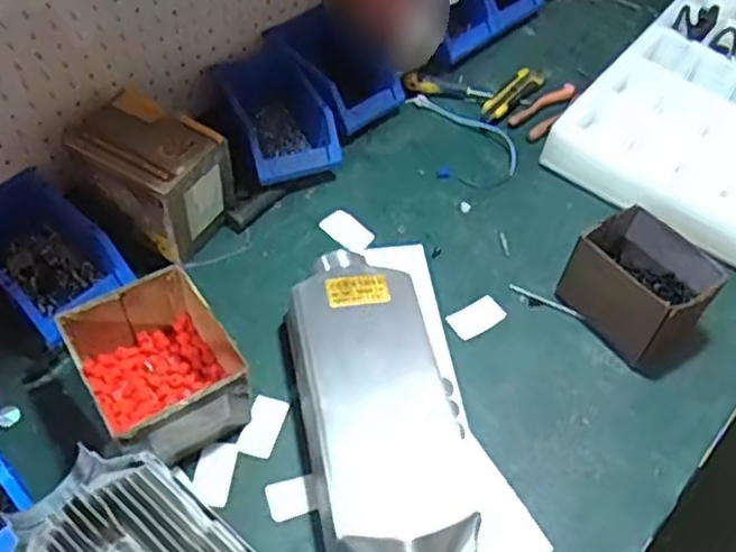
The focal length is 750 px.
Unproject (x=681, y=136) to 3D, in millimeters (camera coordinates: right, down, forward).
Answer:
(420, -187, 1011)

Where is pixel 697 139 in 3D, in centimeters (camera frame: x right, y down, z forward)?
(44.3, -18.3, 101.5)

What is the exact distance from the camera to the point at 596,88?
3.298ft

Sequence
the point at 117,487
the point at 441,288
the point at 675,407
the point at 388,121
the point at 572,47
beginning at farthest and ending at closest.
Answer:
the point at 572,47
the point at 388,121
the point at 441,288
the point at 675,407
the point at 117,487

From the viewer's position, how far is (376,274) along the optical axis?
812 mm

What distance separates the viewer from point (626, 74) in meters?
1.037

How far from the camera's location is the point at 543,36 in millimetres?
1180

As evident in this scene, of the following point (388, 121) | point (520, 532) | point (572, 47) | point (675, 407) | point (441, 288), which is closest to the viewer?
point (520, 532)

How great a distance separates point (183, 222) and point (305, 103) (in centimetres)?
26.2

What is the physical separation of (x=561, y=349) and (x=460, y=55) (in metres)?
0.480

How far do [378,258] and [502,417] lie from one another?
0.235 meters

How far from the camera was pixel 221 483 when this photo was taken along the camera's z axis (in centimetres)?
73.2

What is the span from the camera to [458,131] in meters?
1.052

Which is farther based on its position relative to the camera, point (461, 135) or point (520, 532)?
point (461, 135)

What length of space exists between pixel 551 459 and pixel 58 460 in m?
0.490

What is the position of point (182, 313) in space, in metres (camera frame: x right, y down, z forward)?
(-0.199, 0.040, 0.810)

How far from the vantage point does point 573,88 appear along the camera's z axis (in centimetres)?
110.5

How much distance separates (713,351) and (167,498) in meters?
0.641

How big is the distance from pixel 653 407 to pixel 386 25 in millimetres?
602

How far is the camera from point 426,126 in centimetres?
105.3

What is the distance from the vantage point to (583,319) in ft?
2.879

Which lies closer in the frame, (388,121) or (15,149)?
(15,149)

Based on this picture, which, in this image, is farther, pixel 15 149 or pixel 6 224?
pixel 6 224
